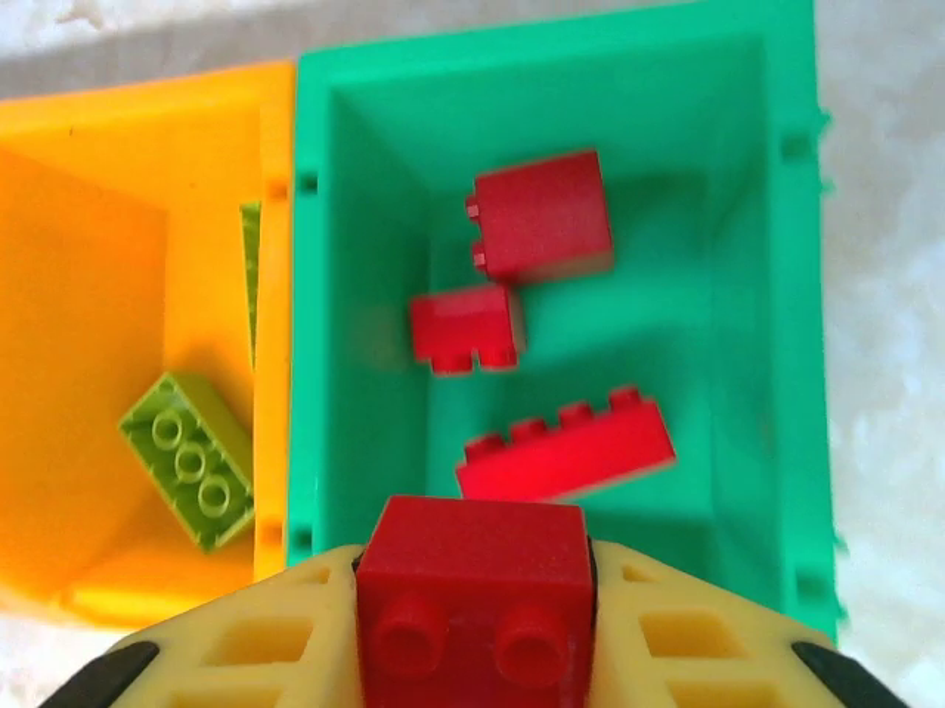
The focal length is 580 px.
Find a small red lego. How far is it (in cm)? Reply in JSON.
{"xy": [595, 450], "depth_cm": 16.9}
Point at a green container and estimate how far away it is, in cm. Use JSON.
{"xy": [694, 96], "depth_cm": 14.4}
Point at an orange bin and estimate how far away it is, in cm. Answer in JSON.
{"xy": [126, 183], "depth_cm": 21.5}
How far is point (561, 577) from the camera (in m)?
0.07
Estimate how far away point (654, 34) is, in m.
0.13
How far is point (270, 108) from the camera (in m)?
0.15
